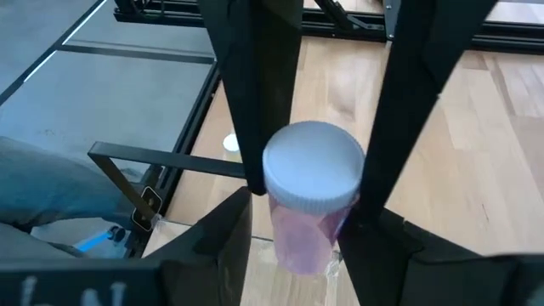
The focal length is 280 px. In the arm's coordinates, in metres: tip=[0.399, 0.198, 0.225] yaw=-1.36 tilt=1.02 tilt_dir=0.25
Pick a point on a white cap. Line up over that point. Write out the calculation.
White cap: at (310, 184)
Going straight down, the gripper lands at: (296, 198)
Gap right in the picture ≈ 0.001 m
Gap up in the picture ≈ -0.018 m, ignoring height (the point only appears above the landing spot because of the viewpoint)
Picture right, in the arm's axes = (cos(yaw), sin(yaw)) = (cos(-1.36), sin(-1.36)) = (0.209, -0.978)
Picture up, in the arm's axes = (-sin(yaw), cos(yaw)) = (0.978, 0.209)
Move = gap right × picture right + gap up × picture up = 0.001 × (0.209, -0.978) + (-0.018) × (0.978, 0.209) = (-0.017, -0.005) m
New position = tip + move = (0.399, 0.198) + (-0.017, -0.005) = (0.382, 0.193) m
Length of the move = √((-0.017)² + (-0.005)²) = 0.018 m
Already lined up (within 0.02 m)? 0.018 < 0.02, so yes
